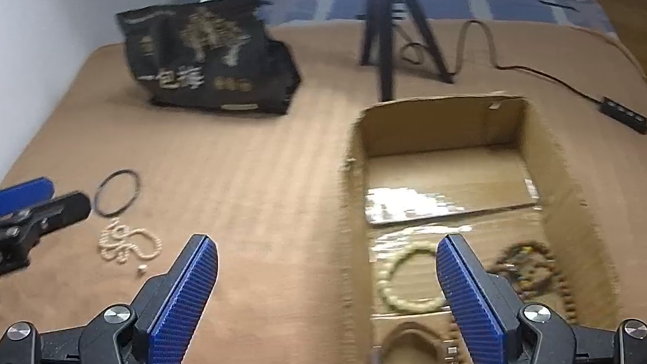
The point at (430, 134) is 0.029 m above the work surface.
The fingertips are 0.164 m off the work surface.
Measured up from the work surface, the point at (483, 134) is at 0.023 m.
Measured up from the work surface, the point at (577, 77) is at 0.000 m.
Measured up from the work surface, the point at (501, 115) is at 0.046 m.
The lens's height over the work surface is 0.280 m.
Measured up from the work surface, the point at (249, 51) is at 0.085 m.
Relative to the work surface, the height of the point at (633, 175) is 0.000 m.
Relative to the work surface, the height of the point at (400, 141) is 0.025 m.
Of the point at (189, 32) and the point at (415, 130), the point at (189, 32) is higher.
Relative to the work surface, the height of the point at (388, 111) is 0.060 m.
